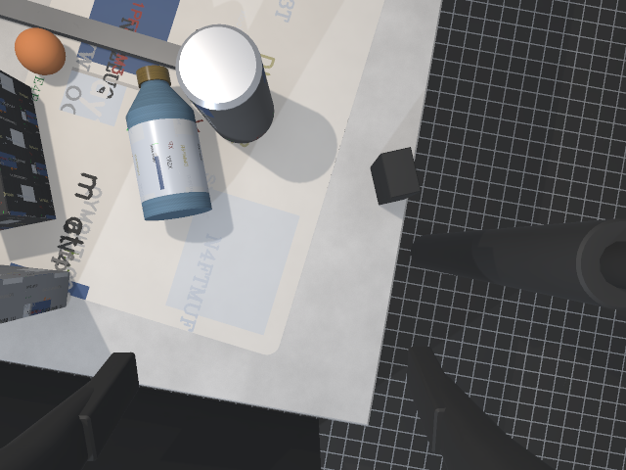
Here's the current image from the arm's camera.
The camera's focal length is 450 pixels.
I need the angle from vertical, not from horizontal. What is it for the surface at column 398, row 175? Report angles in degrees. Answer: around 90°
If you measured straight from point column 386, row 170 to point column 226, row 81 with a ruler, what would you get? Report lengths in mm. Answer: around 151 mm
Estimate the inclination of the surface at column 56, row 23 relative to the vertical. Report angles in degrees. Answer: around 90°
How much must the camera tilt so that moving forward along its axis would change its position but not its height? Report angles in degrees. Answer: around 89°
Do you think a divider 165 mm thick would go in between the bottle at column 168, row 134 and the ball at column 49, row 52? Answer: no
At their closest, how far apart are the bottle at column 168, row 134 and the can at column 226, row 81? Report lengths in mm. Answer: around 10 mm
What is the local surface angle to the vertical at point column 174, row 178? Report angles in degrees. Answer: around 71°
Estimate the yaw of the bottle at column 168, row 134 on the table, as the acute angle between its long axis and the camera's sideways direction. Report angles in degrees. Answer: around 79°
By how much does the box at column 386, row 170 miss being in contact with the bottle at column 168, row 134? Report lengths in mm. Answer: around 160 mm
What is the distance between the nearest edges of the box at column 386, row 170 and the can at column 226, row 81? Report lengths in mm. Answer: around 109 mm
